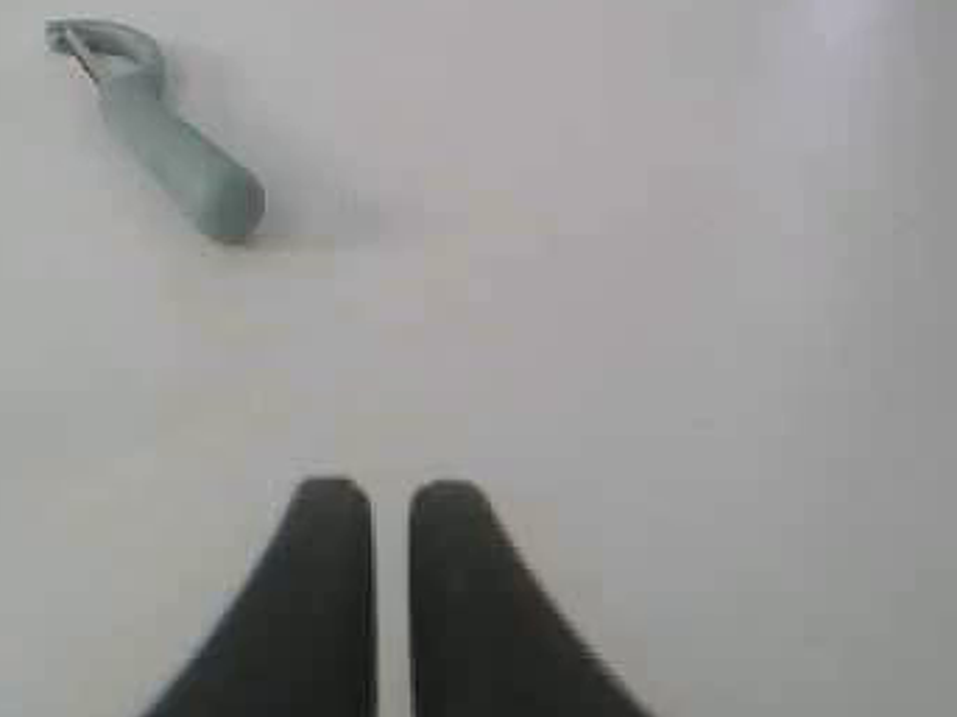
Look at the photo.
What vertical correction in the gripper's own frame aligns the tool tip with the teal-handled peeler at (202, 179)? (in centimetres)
The gripper should go 6.3 centimetres down.
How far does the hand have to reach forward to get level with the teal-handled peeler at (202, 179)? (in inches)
The teal-handled peeler at (202, 179) is 12.0 inches ahead.
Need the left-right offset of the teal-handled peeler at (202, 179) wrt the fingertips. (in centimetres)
Probably 5.2 centimetres left.
